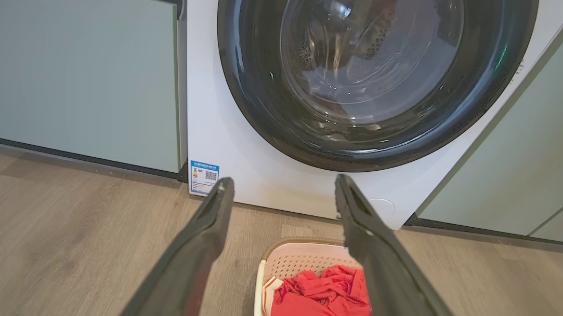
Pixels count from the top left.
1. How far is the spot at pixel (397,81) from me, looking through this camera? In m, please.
0.460
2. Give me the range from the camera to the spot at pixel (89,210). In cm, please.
62.1
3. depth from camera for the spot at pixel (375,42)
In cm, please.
42.2
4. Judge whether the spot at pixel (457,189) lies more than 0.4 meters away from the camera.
Yes
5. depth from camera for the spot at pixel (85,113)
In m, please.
0.544
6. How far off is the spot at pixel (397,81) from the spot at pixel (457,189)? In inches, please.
14.3
